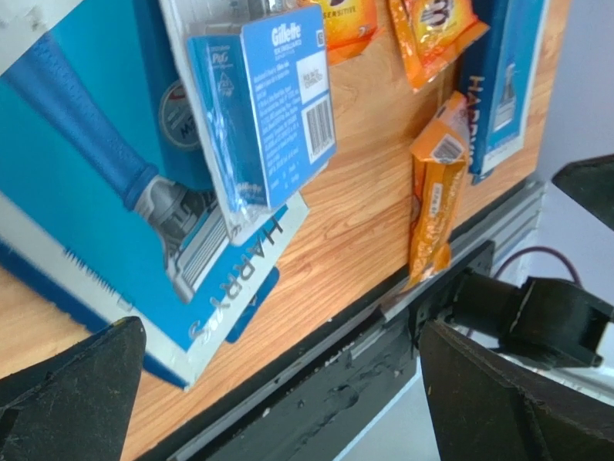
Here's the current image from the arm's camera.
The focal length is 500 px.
Right now, the orange bag at x=433, y=17 is 28.1cm from the gripper tips.
Right now, the blue box at x=258, y=63 is 9.9cm from the gripper tips.
